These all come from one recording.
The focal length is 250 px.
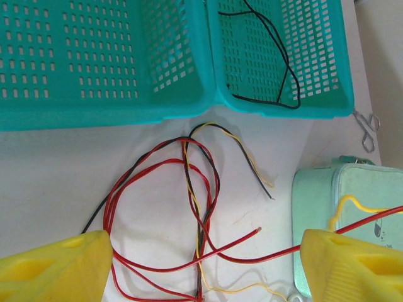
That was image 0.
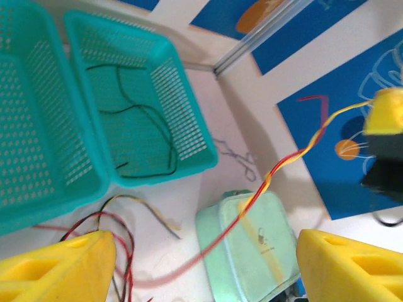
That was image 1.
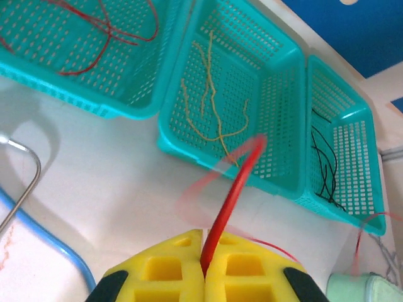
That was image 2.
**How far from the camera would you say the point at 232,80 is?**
53.1 cm.

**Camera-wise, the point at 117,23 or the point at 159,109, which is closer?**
The point at 159,109.

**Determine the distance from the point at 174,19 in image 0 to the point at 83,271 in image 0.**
27.1 cm.

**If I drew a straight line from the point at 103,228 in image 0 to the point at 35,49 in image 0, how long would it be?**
20.9 cm.

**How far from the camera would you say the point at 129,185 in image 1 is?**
39.0 cm.

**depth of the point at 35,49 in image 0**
26.3 cm.

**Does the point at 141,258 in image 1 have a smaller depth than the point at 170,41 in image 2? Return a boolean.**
False

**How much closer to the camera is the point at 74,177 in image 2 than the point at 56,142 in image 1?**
10.5 cm.

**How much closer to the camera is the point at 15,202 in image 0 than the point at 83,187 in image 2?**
7.6 cm.

